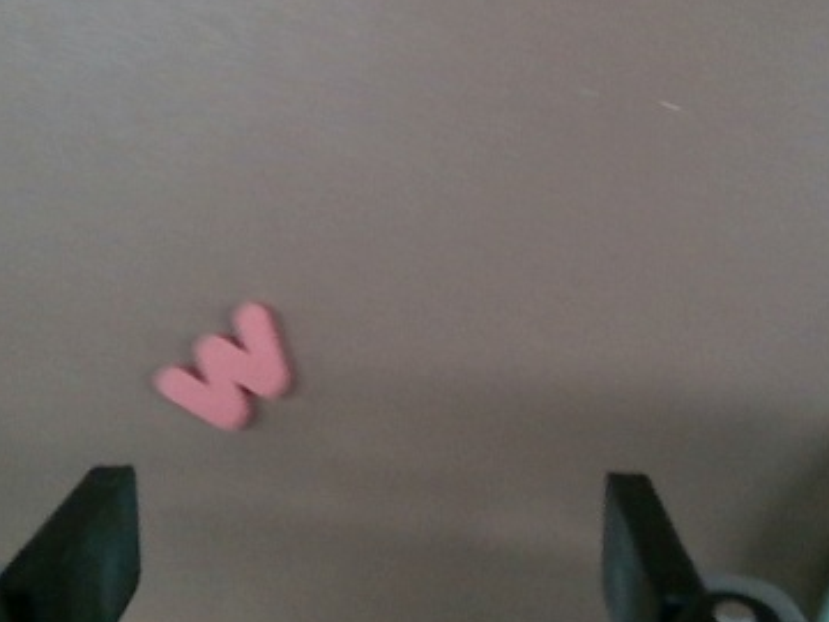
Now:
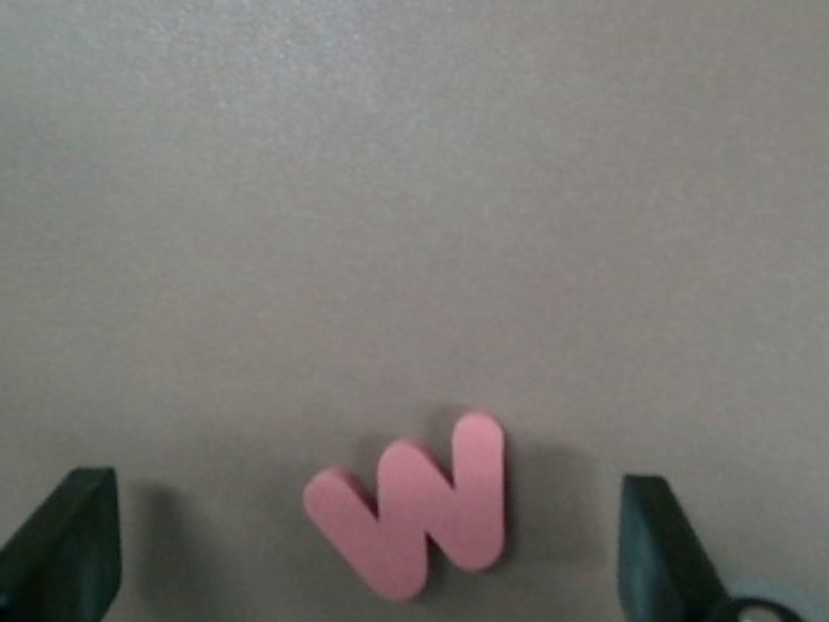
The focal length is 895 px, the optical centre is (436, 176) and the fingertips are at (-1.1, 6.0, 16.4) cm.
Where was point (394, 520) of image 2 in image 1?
[217, 382]
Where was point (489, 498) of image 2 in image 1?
[272, 353]
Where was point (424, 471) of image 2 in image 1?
[228, 349]
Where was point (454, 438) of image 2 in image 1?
[241, 323]
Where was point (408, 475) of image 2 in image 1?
[219, 354]
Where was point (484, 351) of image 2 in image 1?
[247, 265]
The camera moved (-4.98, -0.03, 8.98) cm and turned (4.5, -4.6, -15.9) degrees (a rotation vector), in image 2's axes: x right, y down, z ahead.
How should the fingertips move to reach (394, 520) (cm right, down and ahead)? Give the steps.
Same point in image 1: (217, 382)
Lens distortion: small
Without the rotation = (217, 382) rotated by (-4.5, 4.6, 15.9) degrees = (230, 393)
Disparity in x = 230 - 394 = -164 px
Pixels from centre = 230 - 436 = -206 px
Depth = (focal length * move right - pixels from centre * move ahead) / disparity = (895 * (-4.98) - (-206) * 8.98) / (-164) = (-4457.1 - (-1849.88)) / (-164) = -2607.22 / (-164) = 15.9 cm
Right of the camera = (x - centre x) * depth / focal length = (394 - 436) * 15.9 / 895 = -0.7 cm
Down from the camera = (y - centre y) * depth / focal length = (520 - 176) * 15.9 / 895 = 6.1 cm
Offset = (right, down, depth) - fingertips = (-0.7, 6.1, 15.9) - (-1.1, 6.0, 16.4) = (0.4, 0.1, -0.5) cm
Between the fingers? yes
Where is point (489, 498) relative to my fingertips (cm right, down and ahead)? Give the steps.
Same point in image 1: (272, 353)
Lens distortion: small
Without the rotation = (272, 353) rotated by (-4.5, 4.6, 15.9) degrees = (291, 381)
Disparity in x = 291 - 489 = -198 px
Pixels from centre = 291 - 436 = -145 px
Depth = (focal length * move right - pixels from centre * move ahead) / disparity = (895 * (-4.98) - (-145) * 8.98) / (-198) = (-4457.1 - (-1302.1)) / (-198) = -3155 / (-198) = 15.9 cm
Right of the camera = (x - centre x) * depth / focal length = (489 - 436) * 15.9 / 895 = 0.9 cm
Down from the camera = (y - centre y) * depth / focal length = (498 - 176) * 15.9 / 895 = 5.7 cm
Offset = (right, down, depth) - fingertips = (0.9, 5.7, 15.9) - (-1.1, 6.0, 16.4) = (2.0, -0.3, -0.5) cm
Between the fingers? maybe
